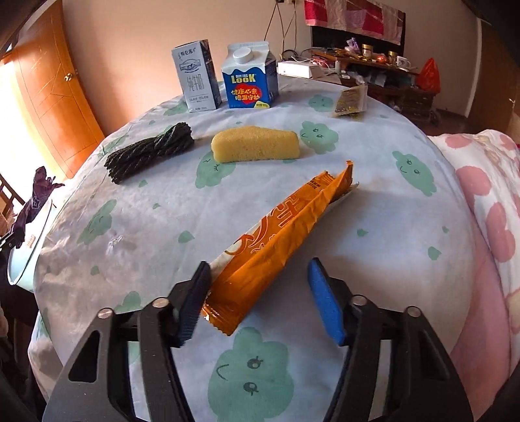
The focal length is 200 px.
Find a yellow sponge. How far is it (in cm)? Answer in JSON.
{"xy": [255, 144], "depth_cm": 18.6}
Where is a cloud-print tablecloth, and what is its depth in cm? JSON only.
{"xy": [136, 234], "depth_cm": 16.0}
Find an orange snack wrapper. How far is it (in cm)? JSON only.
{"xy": [286, 221], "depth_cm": 12.3}
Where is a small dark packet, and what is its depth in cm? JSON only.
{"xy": [351, 101], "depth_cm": 24.1}
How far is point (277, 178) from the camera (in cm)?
18.0
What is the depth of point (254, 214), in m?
0.16
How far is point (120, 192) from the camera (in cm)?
20.3
